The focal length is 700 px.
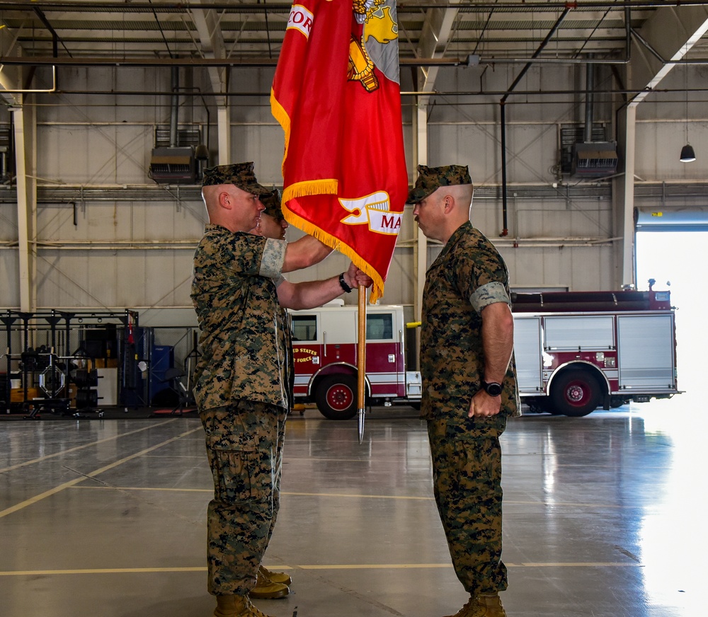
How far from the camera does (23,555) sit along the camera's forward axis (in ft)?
14.3

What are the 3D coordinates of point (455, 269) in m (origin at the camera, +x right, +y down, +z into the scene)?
(0.47, -0.18, 3.22)

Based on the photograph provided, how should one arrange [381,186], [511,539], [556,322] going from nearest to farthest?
[381,186], [511,539], [556,322]

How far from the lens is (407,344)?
17.9m

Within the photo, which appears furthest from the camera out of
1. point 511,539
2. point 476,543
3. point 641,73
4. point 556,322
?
point 641,73

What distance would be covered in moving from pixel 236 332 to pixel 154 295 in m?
16.3

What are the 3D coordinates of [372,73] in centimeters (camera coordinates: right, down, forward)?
(10, -130, 387)

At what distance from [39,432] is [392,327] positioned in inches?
273

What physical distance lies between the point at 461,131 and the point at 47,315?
1180cm

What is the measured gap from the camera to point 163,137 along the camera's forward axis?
18812mm

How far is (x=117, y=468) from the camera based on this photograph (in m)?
8.04

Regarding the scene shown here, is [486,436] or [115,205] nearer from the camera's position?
[486,436]

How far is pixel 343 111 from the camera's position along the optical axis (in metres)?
3.75

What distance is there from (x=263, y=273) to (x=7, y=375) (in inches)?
601

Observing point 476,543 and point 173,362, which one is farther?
point 173,362

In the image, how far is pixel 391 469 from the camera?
25.5 feet

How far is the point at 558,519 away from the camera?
5.27 meters

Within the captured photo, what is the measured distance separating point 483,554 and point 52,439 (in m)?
9.79

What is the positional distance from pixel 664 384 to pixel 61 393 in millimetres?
13529

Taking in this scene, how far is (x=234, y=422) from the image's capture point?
3109mm

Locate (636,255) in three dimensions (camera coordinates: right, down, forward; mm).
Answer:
(7792, -1453, 19156)

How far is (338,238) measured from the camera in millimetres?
3557

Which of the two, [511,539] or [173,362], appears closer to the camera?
[511,539]
